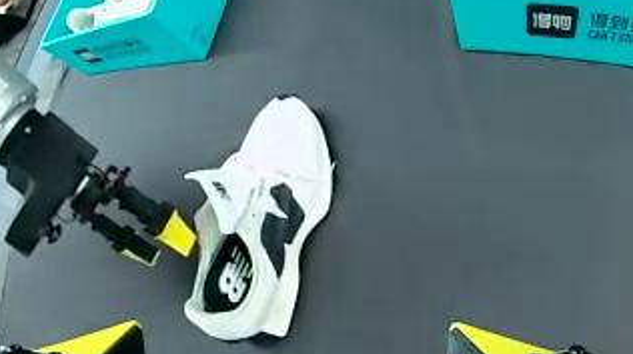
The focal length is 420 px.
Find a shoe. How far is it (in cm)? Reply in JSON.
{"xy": [269, 195], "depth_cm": 44.0}
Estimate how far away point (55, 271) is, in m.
0.700
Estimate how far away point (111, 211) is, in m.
0.662
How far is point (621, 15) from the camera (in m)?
0.301
